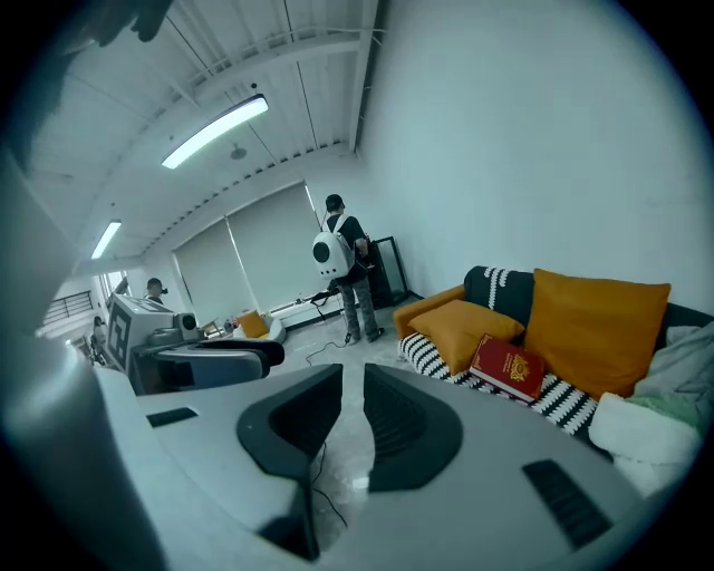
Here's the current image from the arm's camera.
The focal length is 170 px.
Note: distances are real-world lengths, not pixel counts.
The point at (250,276) and the point at (222,352): distance? A rough figure will do. Tell me briefly. Answer: roughly 325 cm
what is distance between the point at (349,406) and the point at (298,318)
A rough figure will do. Tell me briefly. Answer: It's about 208 cm.
Depth estimate for the point at (272,211), please. A rough figure will do. Tell me briefly. Answer: The depth is 263 cm.
Roughly how much farther back than the point at (222,352) is the point at (349,406)? A rough figure will do. Tell me briefly. Answer: The point at (349,406) sits 96 cm further back.
What distance separates the point at (300,221) from the camera? A rough figure will do. Tell me briefly. Answer: I'd say 272 cm.
What's the camera depth reading for the point at (298,318)? A rough figure will do. Tell me briefly. Answer: Close to 288 cm.
Checking: how far is the point at (250,276) from my camera right now? A rough figure will do. Tell me briefly. Answer: Close to 278 cm.
